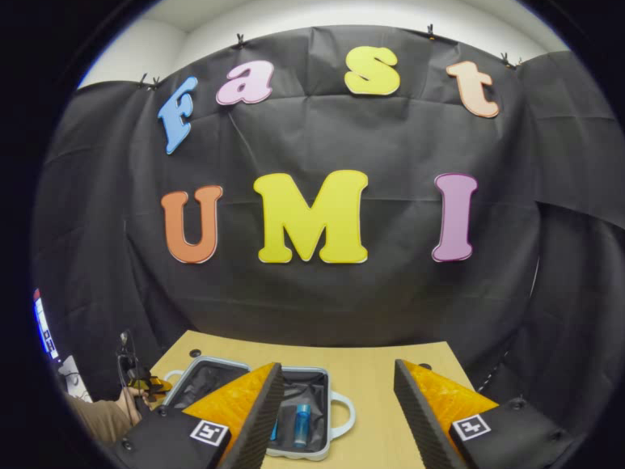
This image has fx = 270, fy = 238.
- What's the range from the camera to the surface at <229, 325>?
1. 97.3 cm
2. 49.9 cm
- 1.
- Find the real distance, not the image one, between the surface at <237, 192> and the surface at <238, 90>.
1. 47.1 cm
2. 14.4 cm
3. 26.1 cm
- 1.
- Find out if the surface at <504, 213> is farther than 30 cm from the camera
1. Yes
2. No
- 1.
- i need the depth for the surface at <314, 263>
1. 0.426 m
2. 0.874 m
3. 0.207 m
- 2.
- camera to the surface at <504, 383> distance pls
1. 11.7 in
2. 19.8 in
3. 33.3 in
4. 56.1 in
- 3.
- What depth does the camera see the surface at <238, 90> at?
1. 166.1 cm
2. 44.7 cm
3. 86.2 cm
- 3.
